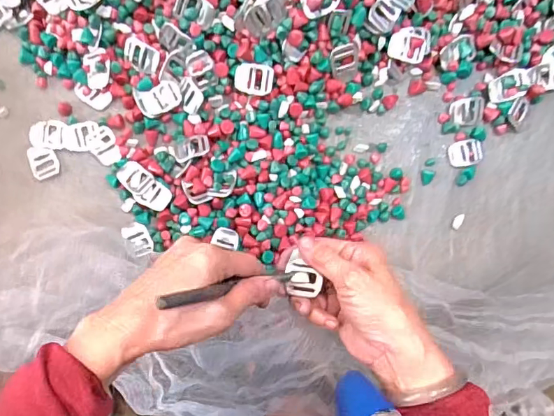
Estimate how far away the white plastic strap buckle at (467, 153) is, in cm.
50.2
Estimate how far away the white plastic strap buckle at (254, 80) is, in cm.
46.6
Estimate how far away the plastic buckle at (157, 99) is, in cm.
47.2
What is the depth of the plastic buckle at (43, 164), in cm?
48.2
